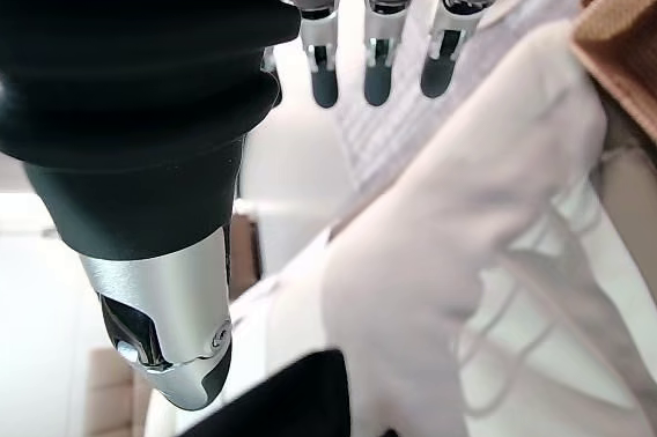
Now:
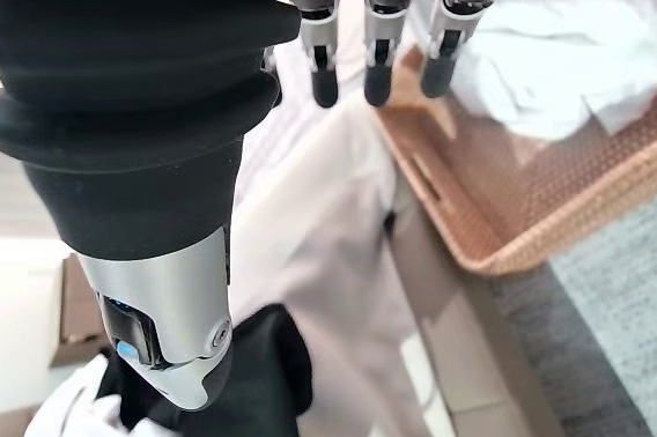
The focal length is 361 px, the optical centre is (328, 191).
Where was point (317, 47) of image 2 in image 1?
on the gripper
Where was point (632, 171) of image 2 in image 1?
out of view
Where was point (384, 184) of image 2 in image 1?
[593, 129]
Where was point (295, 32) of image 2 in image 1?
on the gripper
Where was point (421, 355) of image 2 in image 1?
[649, 309]
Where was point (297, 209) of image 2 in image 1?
[493, 157]
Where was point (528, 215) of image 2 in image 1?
out of view
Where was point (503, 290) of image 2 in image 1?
out of view
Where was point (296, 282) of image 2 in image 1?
[503, 230]
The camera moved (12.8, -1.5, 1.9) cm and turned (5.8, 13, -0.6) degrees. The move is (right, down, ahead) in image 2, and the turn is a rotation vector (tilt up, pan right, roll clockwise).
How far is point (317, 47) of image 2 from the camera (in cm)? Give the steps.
Match in image 1: it moves with the camera, so can't triangulate
Estimated depth: about 14.6 cm
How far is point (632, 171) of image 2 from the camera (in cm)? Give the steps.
Match in image 1: out of view, so can't triangulate
Estimated depth: about 29.4 cm
